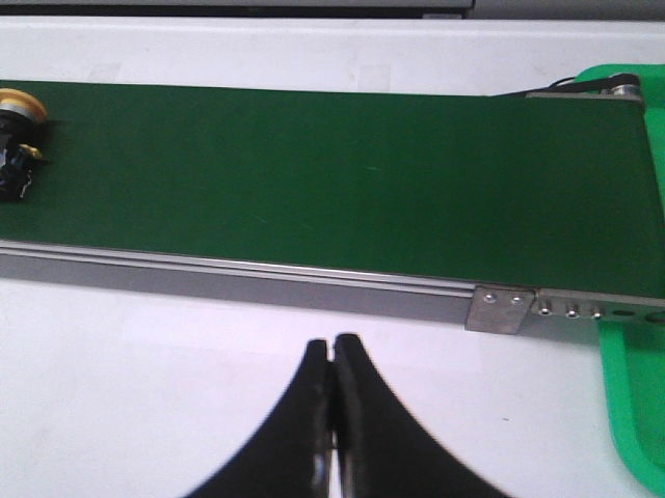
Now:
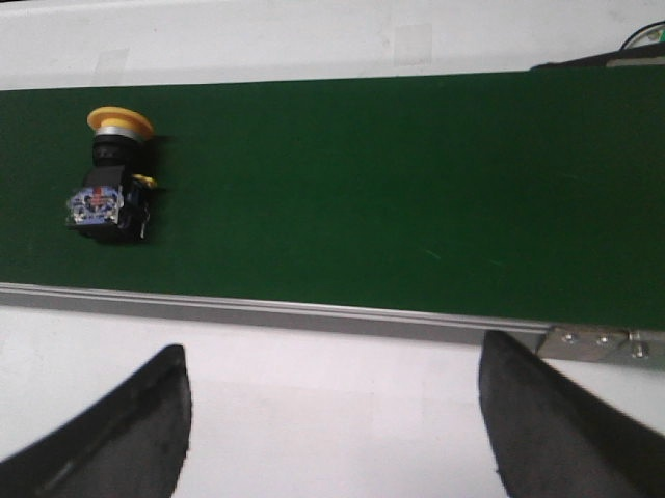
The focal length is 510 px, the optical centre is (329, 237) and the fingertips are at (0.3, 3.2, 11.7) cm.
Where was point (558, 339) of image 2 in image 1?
[481, 302]
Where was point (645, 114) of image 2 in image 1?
[554, 133]
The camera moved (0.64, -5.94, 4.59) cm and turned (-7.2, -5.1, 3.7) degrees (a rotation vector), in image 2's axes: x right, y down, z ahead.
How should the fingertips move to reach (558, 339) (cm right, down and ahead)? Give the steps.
Same point in image 1: (481, 302)
Lens distortion: small
Without the rotation = (481, 302) rotated by (7.2, 5.1, -3.7) degrees = (533, 227)
Shift in y = 227 − 339 = -112 px
Pixels from centre = 227 − 237 = -10 px
Depth = (focal length × move down − pixels from centre × move ahead) / shift = (510 × (-5.94) − (-10) × 4.59) / (-112) = (-3029.4 − (-45.9)) / (-112) = -2983.5 / (-112) = 26.6 cm
Right of the camera = (x − centre x) × depth / focal length = (558 − 329) × 26.6 / 510 = 11.9 cm
Down from the camera = (y − centre y) × depth / focal length = (339 − 237) × 26.6 / 510 = 5.3 cm
Offset = (right, down, depth) − fingertips = (11.9, 5.3, 26.6) − (0.3, 3.2, 11.7) = (11.6, 2.1, 14.9) cm
Would the fingertips close on that exact spot? no
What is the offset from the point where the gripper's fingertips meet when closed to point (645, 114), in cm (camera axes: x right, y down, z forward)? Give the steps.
Same point in image 1: (554, 133)
Lens distortion: small
Without the rotation = (554, 133) rotated by (7.2, 5.1, -3.7) degrees = (610, 40)
Shift in y = 40 − 114 = -74 px
Pixels from centre = 40 − 237 = -197 px
Depth = (focal length × move down − pixels from centre × move ahead) / shift = (510 × (-5.94) − (-197) × 4.59) / (-74) = (-3029.4 − (-904.23)) / (-74) = -2125.17 / (-74) = 28.7 cm
Right of the camera ≈ 17.6 cm
Down from the camera ≈ -6.8 cm
Offset = (right, down, depth) − fingertips = (17.6, -6.8, 28.7) − (0.3, 3.2, 11.7) = (17.3, -10.0, 17.0) cm
Would the fingertips close on that exact spot? no
